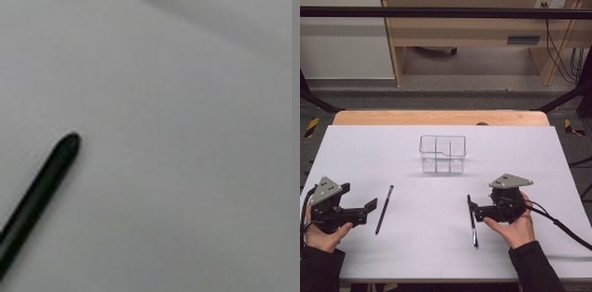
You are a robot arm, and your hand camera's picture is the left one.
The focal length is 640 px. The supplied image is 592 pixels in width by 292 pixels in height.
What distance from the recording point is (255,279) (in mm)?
182

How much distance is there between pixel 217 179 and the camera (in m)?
0.196

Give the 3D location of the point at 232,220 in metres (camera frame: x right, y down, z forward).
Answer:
(0.023, 0.021, 0.190)

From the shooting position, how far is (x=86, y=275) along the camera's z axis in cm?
17.6

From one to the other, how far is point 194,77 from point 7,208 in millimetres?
75

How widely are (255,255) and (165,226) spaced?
0.082 ft

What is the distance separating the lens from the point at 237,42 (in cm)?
22.3

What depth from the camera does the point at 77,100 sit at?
0.204 metres

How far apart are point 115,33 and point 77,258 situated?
0.267ft

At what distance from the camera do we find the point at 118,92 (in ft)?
0.680

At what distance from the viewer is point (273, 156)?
20.3 cm

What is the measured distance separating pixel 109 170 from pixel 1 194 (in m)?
0.033

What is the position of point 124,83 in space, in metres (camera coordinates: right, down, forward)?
(-0.008, -0.020, 0.209)

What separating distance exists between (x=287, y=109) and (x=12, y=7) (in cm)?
9.7

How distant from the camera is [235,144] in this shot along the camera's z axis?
203 mm

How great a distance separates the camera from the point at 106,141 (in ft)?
0.647

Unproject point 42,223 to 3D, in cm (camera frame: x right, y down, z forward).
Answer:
(-3.0, 2.2, 18.1)
